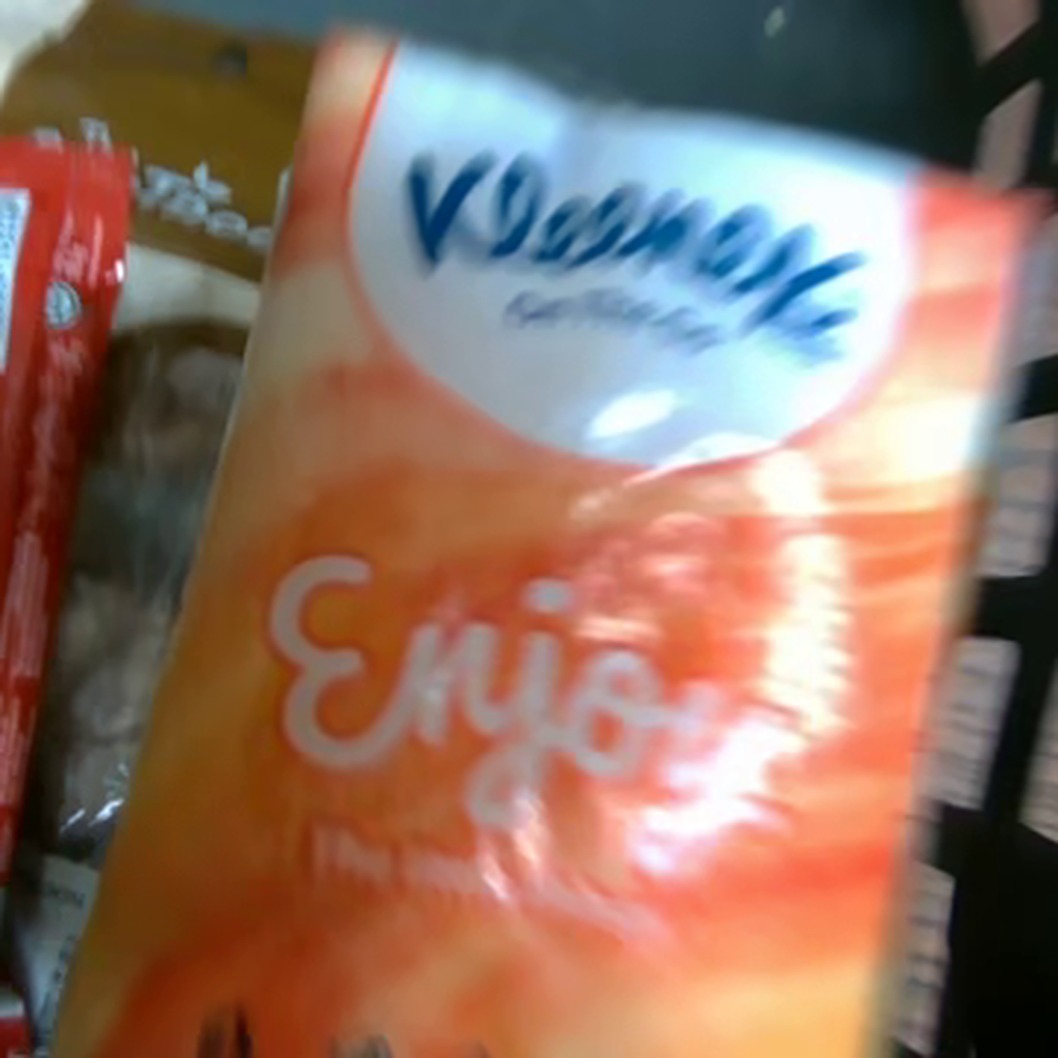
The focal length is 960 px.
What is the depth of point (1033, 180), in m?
0.16
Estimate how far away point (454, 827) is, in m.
0.06
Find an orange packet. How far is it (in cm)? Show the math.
Position in the image: (509, 836)
Edge pixels: (204, 543), (924, 705)
Size in the image = sqrt((924 - 204)^2 + (705 - 543)^2) = 738 px
True size: about 5.3 cm
Depth = focal length * true size / size in the image = 960 * 5.3 / 738 = 6.9 cm
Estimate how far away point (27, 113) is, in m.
0.19
